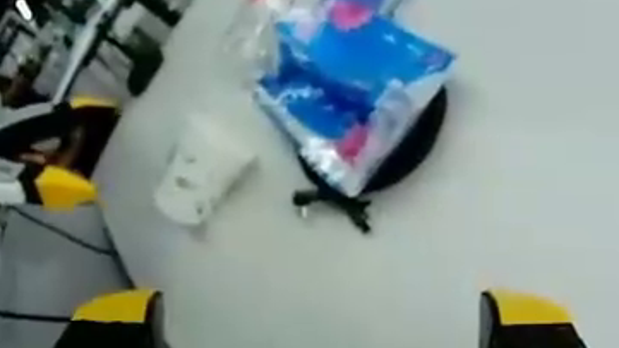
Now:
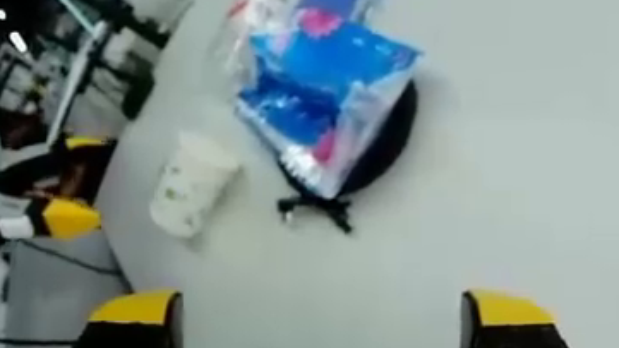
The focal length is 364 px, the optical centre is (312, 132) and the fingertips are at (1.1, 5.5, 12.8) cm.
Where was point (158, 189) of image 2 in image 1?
[167, 175]
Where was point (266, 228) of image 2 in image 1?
[279, 222]
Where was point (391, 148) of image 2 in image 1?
[418, 150]
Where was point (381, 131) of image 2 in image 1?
[410, 132]
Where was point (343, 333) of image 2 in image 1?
[354, 336]
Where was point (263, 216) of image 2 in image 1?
[276, 209]
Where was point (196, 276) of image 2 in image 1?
[199, 267]
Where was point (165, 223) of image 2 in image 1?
[170, 210]
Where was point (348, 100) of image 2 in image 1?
[382, 98]
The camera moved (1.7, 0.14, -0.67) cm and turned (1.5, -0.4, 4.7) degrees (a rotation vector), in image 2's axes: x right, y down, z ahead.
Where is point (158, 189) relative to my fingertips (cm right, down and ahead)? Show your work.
In image 1: (167, 175)
Lens distortion: too large to triangulate
Estimated depth ≈ 29.7 cm
Right of the camera ≈ -13.6 cm
Down from the camera ≈ 5.0 cm
From the fingertips = (right, down, depth) - fingertips = (-13.6, 5.0, 29.7) - (1.1, 5.5, 12.8) = (-14.7, -0.5, 16.9) cm
Between the fingers? no
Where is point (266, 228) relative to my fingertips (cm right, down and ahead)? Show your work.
In image 1: (279, 222)
Lens distortion: small
With the camera's turn undone = (279, 222) rotated by (-1.5, 0.4, -4.7) degrees = (289, 234)
Shift in x = 289 - 266 = 23 px
Pixels from centre = 289 - 312 = -23 px
Depth = (focal length · move right - pixels from centre · move ahead) / shift = (364 · 1.7 - (-23) · (-0.67)) / 23 = (618.8 - 15.41) / 23 = 603.39 / 23 = 26.2 cm
Right of the camera ≈ -3.4 cm
Down from the camera ≈ 7.2 cm
From the fingertips = (right, down, depth) - fingertips = (-3.4, 7.2, 26.2) - (1.1, 5.5, 12.8) = (-4.5, 1.7, 13.4) cm
Between the fingers? no
